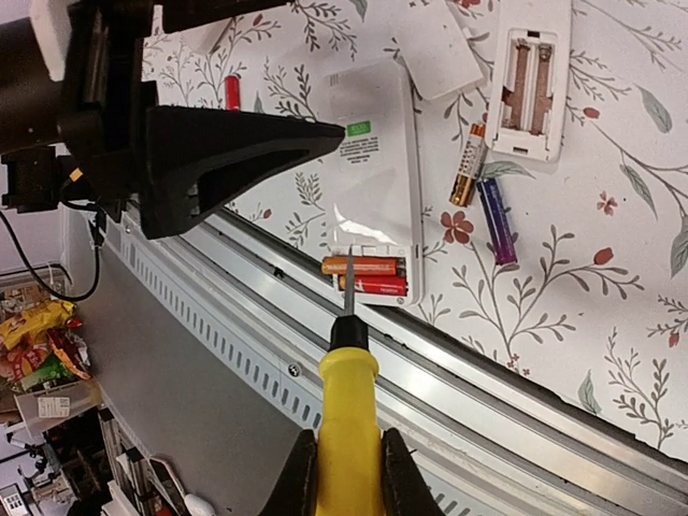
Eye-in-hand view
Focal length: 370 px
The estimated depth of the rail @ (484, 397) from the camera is nineteen centimetres.
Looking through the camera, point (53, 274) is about fifty-eight centimetres away.
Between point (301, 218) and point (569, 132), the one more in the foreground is point (569, 132).
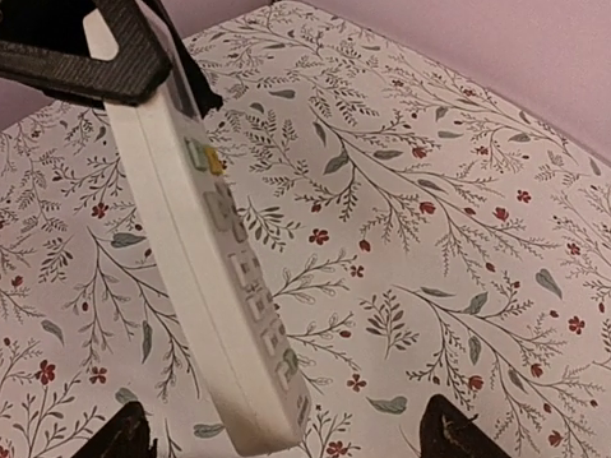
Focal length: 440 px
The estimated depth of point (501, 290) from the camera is thirty-four centimetres.
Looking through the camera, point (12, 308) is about thirty-one centimetres away.
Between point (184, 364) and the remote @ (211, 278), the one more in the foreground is the remote @ (211, 278).
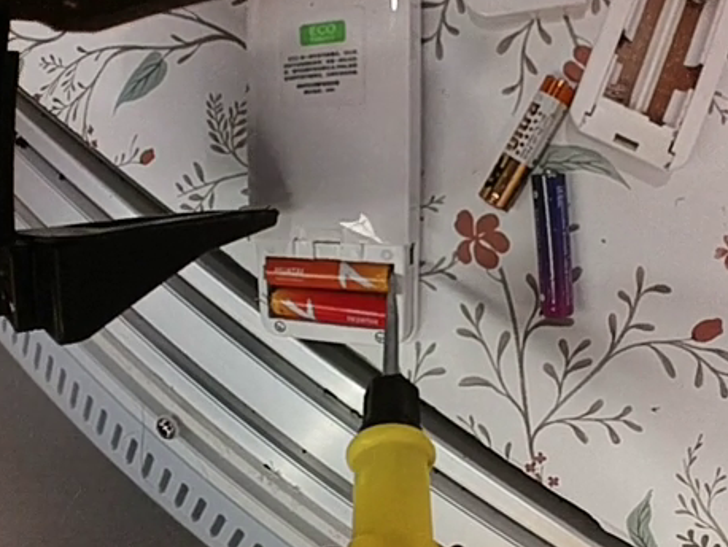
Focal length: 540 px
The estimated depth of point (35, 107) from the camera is twenty-three centimetres.
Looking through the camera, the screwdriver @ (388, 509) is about nine centimetres away.
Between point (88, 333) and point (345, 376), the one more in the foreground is point (88, 333).
